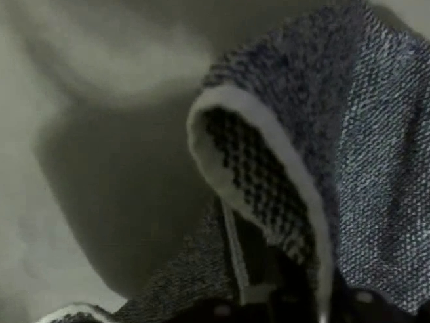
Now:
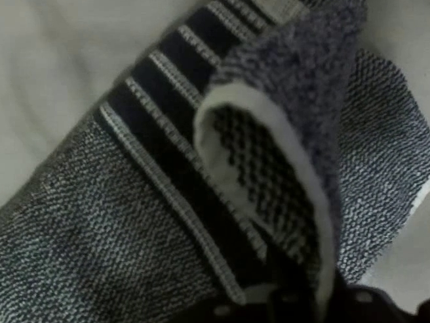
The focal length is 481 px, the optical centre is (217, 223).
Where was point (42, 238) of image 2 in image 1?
out of view
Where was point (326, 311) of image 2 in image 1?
on the gripper
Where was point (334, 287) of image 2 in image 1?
on the gripper
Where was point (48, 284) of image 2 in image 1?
out of view
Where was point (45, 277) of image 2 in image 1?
out of view
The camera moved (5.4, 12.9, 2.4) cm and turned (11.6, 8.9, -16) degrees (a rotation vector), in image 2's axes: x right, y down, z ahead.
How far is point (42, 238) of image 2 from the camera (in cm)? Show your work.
In image 1: out of view, so can't triangulate
Depth by eye ≈ 21.5 cm
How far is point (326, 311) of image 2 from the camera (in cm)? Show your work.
In image 1: it moves with the camera, so can't triangulate
Depth by eye ≈ 13.4 cm
